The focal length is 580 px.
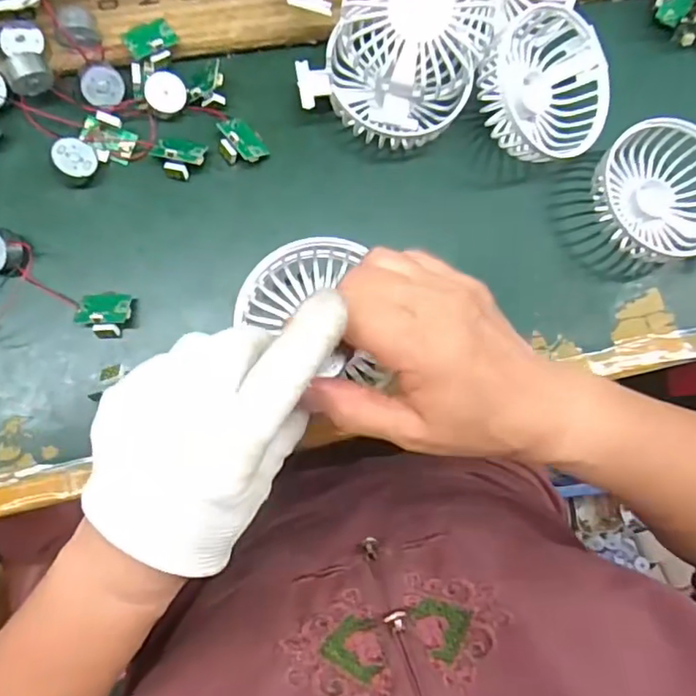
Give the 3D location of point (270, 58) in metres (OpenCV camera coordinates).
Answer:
(-0.049, -0.182, 0.361)

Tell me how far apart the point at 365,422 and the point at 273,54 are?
253mm

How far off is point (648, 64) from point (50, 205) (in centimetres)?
40.9

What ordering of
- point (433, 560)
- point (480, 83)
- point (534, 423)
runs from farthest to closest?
point (480, 83)
point (433, 560)
point (534, 423)

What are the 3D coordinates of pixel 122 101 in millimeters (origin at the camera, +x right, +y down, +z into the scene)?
(-136, -148, 349)

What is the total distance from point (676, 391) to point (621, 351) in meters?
0.976

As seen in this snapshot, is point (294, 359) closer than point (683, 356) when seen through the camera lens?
Yes

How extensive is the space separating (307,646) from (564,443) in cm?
13.7

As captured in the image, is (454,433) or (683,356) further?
(683,356)

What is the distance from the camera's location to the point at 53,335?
13.25 inches

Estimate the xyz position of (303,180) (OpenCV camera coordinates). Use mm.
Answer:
(-28, -106, 365)

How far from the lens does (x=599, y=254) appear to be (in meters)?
0.378

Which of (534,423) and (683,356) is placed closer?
(534,423)

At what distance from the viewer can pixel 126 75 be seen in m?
0.346

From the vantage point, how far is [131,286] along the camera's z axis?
34.6cm

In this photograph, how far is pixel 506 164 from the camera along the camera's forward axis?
0.380 meters

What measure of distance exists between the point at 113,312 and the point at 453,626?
0.237 m

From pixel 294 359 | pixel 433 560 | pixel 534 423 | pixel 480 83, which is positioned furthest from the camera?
pixel 480 83

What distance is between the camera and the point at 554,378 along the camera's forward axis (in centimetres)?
25.0

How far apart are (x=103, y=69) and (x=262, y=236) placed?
131mm

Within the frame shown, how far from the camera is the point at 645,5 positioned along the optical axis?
408 millimetres

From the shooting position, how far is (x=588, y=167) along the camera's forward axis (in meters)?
0.378

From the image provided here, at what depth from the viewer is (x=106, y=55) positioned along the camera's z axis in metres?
0.345
